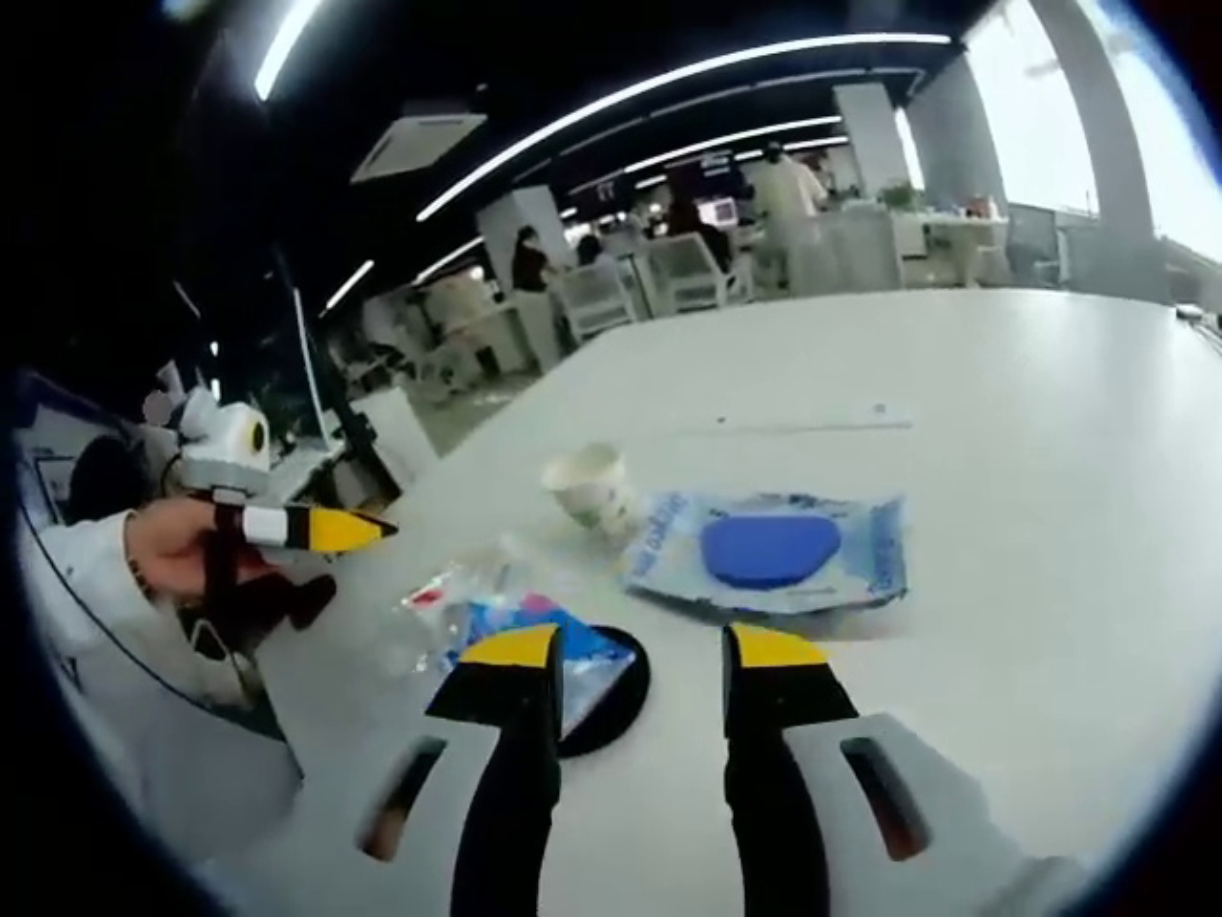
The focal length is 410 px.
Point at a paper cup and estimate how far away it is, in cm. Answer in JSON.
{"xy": [592, 491], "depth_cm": 32.3}
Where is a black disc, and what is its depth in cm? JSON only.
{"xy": [617, 711], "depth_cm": 21.5}
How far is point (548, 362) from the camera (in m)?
3.681
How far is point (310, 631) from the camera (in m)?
0.362
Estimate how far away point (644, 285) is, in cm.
315.1
